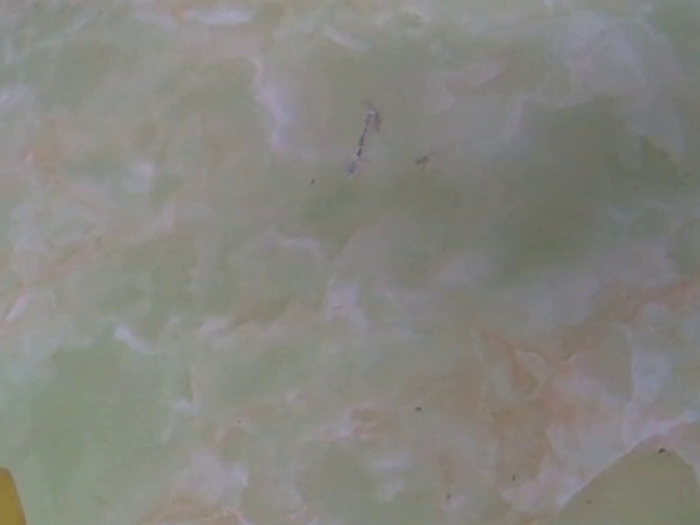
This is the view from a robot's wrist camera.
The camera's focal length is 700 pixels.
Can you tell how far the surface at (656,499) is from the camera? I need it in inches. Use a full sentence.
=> The camera sees the surface at (656,499) at a depth of 7.6 in.
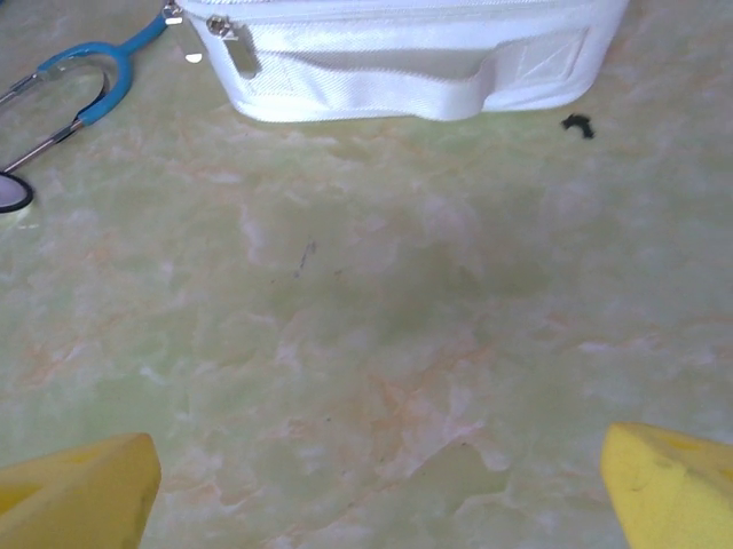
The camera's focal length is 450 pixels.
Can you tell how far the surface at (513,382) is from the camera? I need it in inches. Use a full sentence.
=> The camera sees the surface at (513,382) at a depth of 8.9 in.
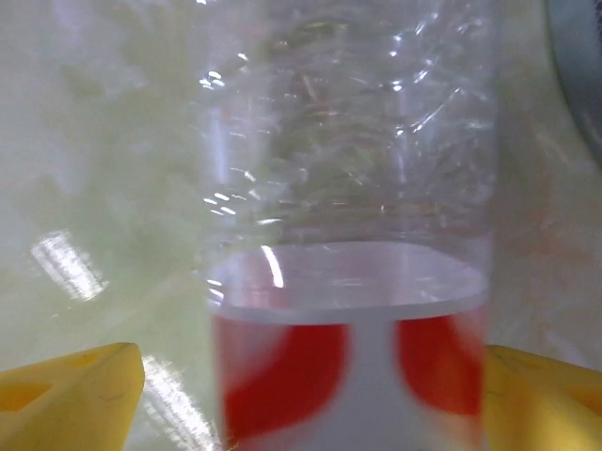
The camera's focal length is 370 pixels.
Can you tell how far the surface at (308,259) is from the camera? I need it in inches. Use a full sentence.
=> The camera sees the surface at (308,259) at a depth of 4.9 in.
